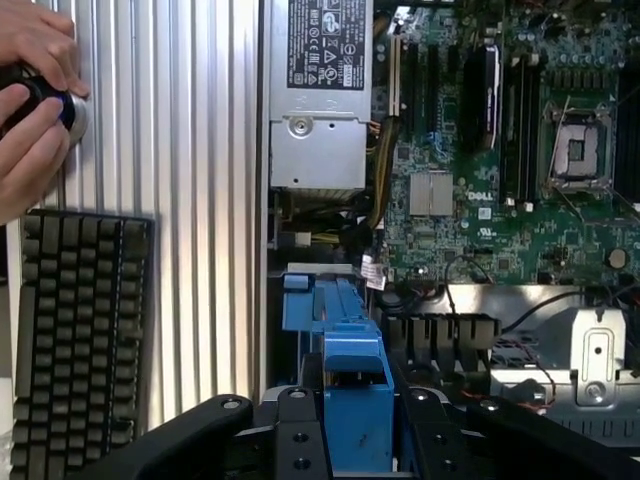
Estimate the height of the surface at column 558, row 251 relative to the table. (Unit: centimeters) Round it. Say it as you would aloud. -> Three centimetres.
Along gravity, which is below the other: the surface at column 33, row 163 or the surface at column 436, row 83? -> The surface at column 436, row 83.
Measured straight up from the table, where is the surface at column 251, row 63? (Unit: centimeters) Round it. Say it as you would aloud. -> Zero centimetres.
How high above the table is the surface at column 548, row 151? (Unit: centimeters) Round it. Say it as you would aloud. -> Three centimetres.
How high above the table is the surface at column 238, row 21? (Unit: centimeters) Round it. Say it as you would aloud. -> Zero centimetres.
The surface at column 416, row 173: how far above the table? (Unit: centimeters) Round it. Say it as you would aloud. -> Three centimetres.
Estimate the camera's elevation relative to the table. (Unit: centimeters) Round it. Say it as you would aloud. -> Forty-three centimetres.
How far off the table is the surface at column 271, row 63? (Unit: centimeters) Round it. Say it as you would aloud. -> Seventeen centimetres.
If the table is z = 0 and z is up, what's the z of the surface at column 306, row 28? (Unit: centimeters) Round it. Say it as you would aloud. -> Seventeen centimetres.
